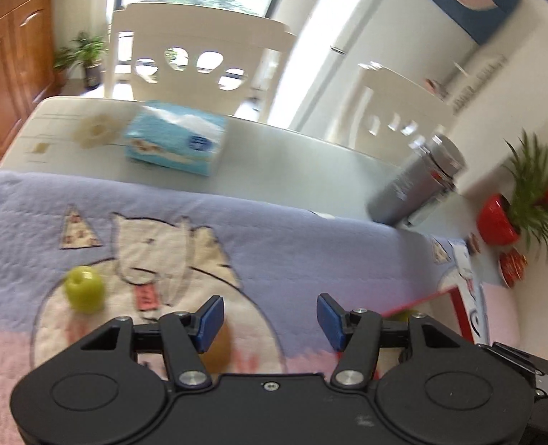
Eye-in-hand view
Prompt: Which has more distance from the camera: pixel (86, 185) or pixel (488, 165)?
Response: Pixel (488, 165)

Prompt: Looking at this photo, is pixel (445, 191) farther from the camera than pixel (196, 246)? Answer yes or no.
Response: Yes

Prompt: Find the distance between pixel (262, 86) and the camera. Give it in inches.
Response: 19.9 inches

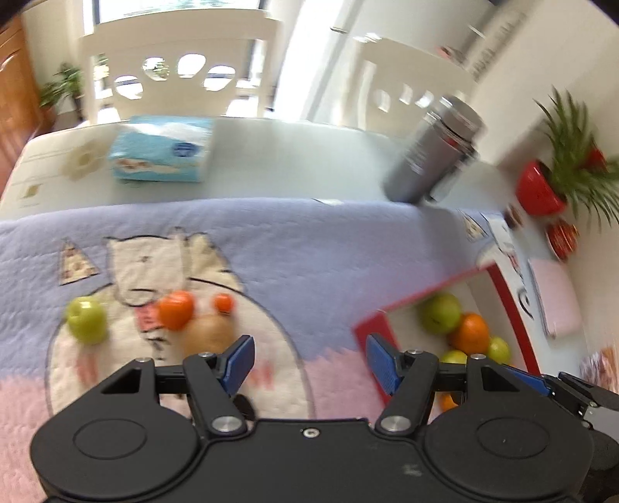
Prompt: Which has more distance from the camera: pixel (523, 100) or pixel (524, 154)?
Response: Pixel (524, 154)

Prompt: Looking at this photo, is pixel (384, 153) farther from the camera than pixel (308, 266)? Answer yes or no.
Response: Yes

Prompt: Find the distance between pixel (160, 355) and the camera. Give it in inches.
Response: 9.5 inches

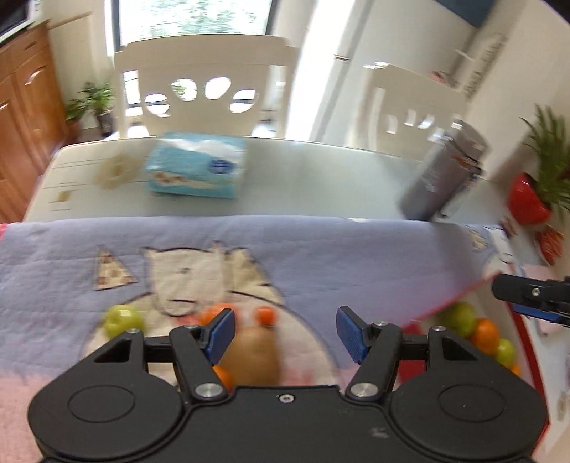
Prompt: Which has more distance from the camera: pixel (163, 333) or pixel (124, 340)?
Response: Pixel (163, 333)

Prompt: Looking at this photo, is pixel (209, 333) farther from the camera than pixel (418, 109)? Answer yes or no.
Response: No

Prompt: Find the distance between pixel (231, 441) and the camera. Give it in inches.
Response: 1.7 inches

